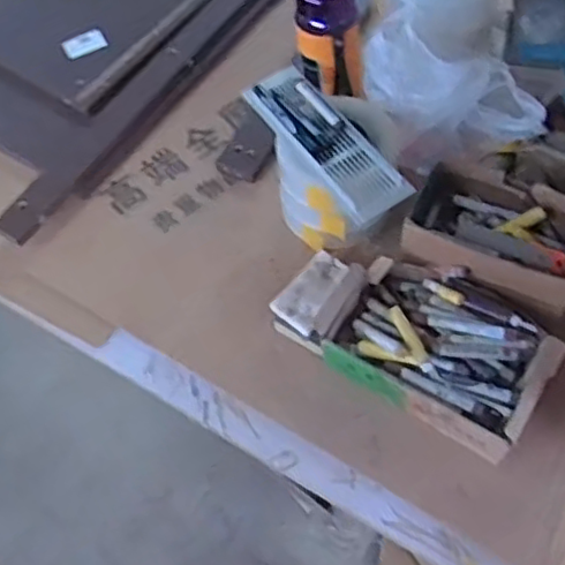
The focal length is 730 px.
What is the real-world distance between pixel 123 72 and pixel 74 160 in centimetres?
16.3

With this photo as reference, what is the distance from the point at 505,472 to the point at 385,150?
367 millimetres

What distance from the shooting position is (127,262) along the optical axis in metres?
0.937

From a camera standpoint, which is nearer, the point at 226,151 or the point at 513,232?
the point at 513,232

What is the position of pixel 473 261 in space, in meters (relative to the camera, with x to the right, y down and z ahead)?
(0.212, -0.025, 0.821)

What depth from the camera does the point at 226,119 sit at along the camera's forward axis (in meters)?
1.044

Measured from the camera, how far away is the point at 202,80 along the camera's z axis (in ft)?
3.509

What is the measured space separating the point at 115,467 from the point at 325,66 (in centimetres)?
85.9

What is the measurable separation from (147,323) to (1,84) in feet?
1.597

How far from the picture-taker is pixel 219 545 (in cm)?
134.3

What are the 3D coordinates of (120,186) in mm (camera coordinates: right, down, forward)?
(-226, -135, 999)

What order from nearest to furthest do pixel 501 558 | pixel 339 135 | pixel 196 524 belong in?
pixel 501 558 < pixel 339 135 < pixel 196 524

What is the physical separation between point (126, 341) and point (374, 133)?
387mm

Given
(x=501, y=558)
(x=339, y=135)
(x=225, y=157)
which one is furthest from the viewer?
(x=225, y=157)

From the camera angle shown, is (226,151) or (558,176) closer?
(558,176)

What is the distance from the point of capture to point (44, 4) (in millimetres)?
1139

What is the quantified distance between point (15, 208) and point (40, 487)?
0.659 metres

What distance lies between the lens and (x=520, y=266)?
0.809 m

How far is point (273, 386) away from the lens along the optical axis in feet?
2.780

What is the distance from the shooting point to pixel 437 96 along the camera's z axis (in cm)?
80.5

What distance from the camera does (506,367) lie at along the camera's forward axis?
78.6cm

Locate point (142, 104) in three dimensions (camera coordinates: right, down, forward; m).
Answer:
(-0.206, -0.262, 1.043)

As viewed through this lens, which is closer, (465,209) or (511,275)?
(511,275)
